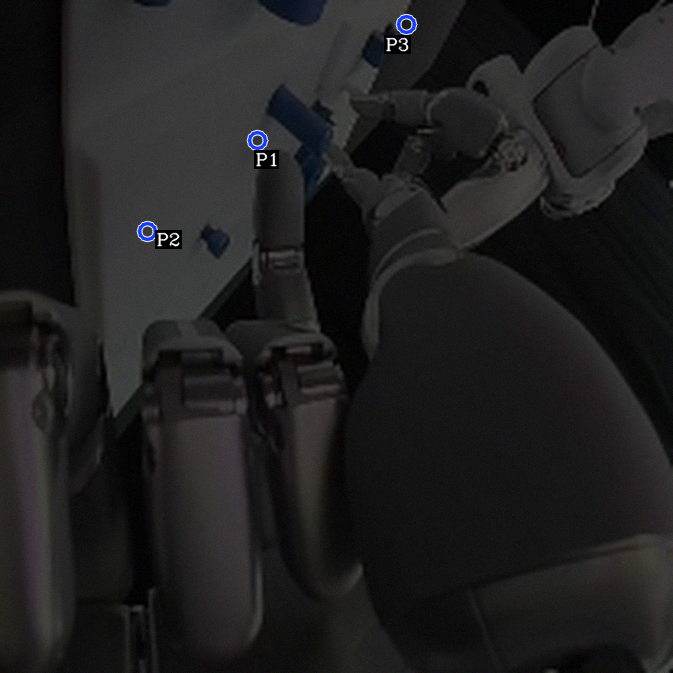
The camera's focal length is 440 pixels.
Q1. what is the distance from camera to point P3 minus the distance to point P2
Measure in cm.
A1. Approx. 27.2 cm.

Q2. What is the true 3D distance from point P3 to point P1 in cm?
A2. Approx. 32.2 cm.

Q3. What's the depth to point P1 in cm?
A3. Approx. 23.4 cm.

